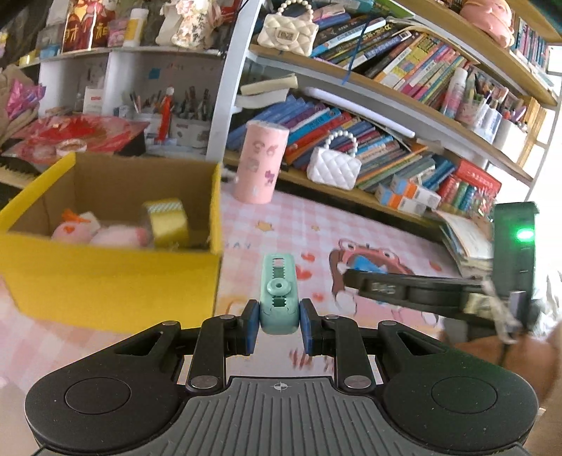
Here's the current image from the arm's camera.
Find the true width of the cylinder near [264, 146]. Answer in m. 0.080 m.
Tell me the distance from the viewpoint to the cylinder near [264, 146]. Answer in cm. 47.2 cm.
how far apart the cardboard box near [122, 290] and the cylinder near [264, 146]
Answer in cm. 37.3 cm.
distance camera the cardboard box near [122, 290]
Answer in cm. 19.0 cm.
